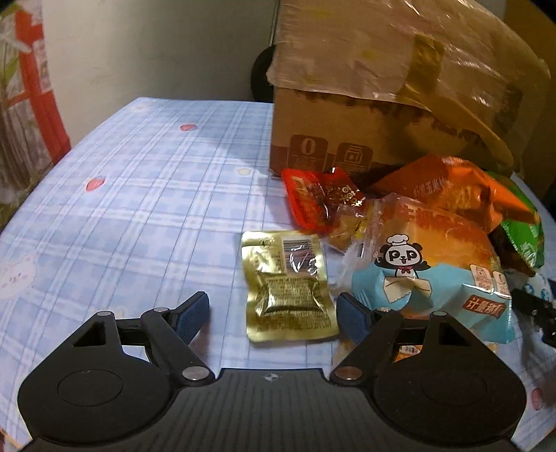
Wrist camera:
Query: In this image, which is closer: point column 146, row 195 or point column 385, row 443? Reply in plain English.
Result: Measured from the camera, the closer of point column 146, row 195 and point column 385, row 443 is point column 385, row 443.
Query: Camera-to-point column 388, row 318 range? Give it in inches. A rough figure will do. Reply in plain English.
Result: Point column 388, row 318 sits 4 in from the camera.
Query: Less than 10 in between the lens and point column 99, row 284?
Result: Yes
Query: Can you measure point column 176, row 90 to point column 99, row 284? Give it in inches. A rough figure will do. Reply in plain English.
Result: As the crow flies, point column 176, row 90 to point column 99, row 284 is 46 in.
Query: Straight-line distance, point column 388, row 318 to point column 146, row 195? Give it in inches. A rough figure will do. Reply in plain English.
Result: From point column 388, row 318 to point column 146, row 195 it is 9 in.
Query: From the camera's point of view, is point column 176, row 90 or point column 350, row 62 farther away? Reply in plain English.
Result: Between point column 176, row 90 and point column 350, row 62, the one that lies farther from the camera is point column 176, row 90.
